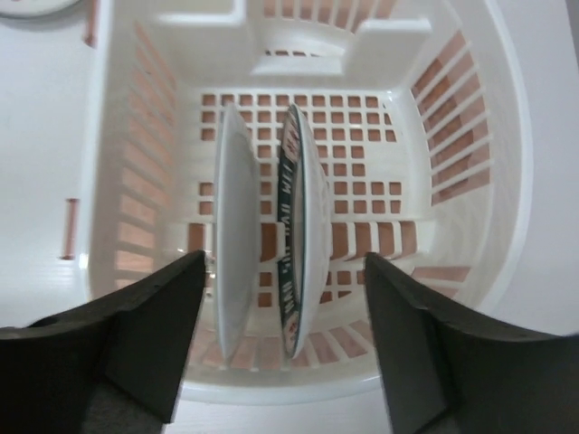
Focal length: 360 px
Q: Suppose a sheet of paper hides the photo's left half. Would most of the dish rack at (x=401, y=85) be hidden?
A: no
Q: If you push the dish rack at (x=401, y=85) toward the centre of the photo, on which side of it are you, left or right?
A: right
